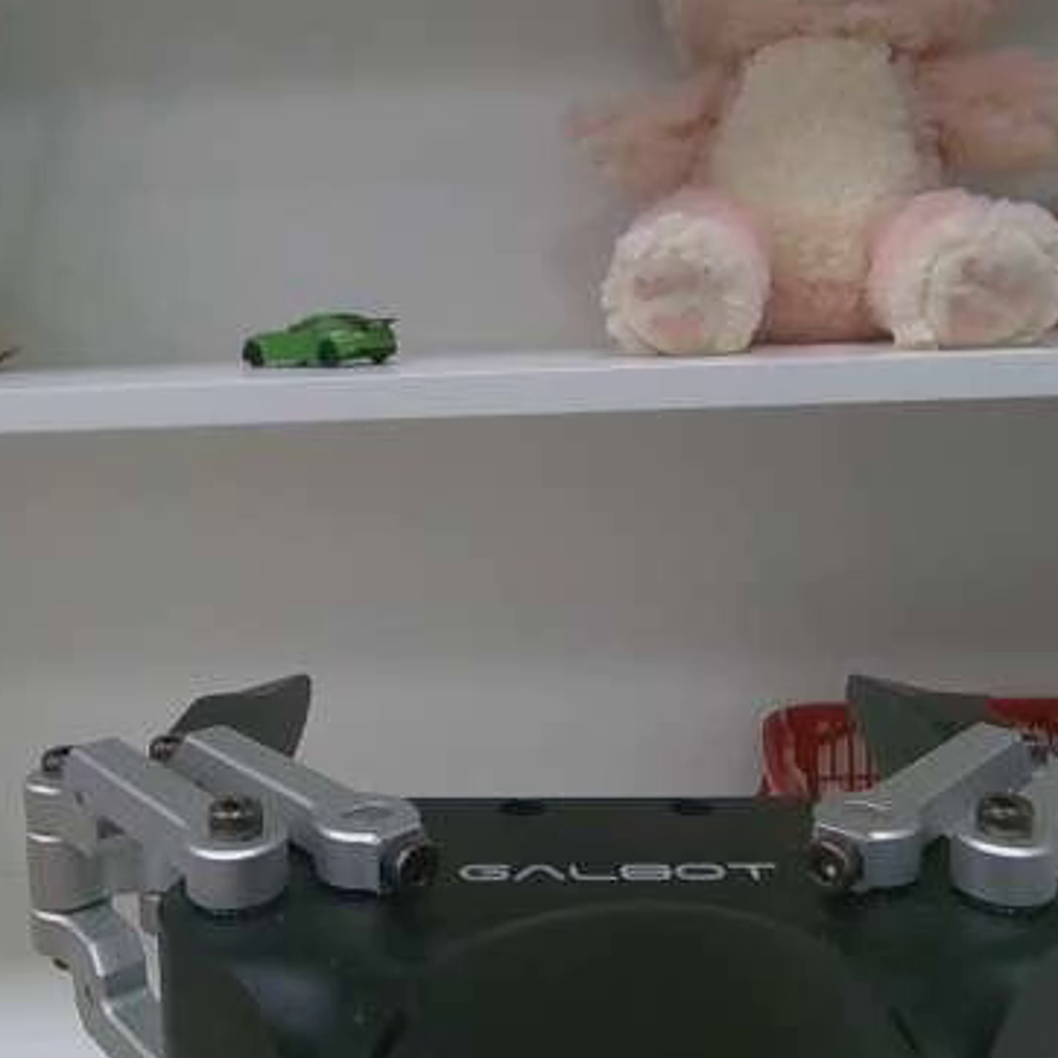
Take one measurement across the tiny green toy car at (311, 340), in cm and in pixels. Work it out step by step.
True size ~ 7.4 cm
Edge pixels: (249, 340), (396, 340)
Apparent size = 396 - 249 = 147 px
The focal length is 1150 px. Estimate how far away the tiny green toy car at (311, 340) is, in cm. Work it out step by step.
Distance from the camera = focal length * true size / apparent size = 1150 * 7.4 / 147 = 57.9 cm
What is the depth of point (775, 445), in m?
0.696
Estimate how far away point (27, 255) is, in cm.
71.5
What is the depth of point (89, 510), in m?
0.732
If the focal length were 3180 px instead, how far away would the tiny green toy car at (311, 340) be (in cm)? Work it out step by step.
Distance from the camera = focal length * true size / apparent size = 3180 * 7.4 / 147 = 160.1 cm
